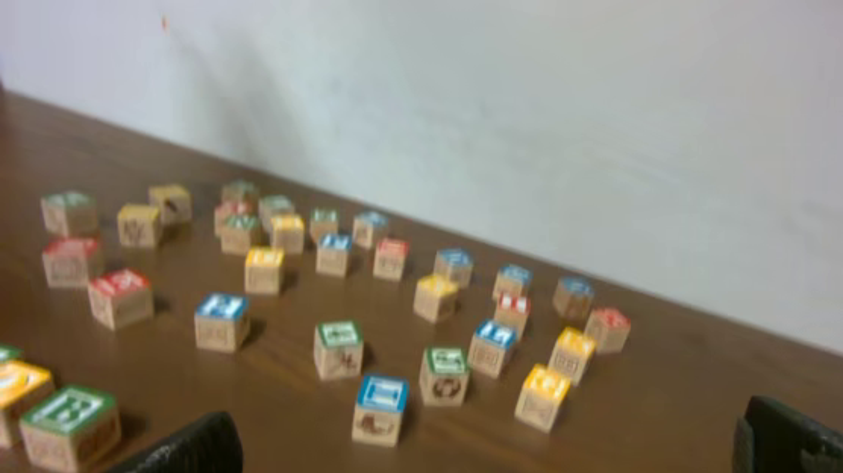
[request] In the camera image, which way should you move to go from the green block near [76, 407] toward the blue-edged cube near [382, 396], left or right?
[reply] Right.
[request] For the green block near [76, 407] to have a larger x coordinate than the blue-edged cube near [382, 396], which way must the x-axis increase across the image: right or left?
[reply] Left.
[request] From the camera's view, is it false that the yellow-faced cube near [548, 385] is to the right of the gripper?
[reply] No.
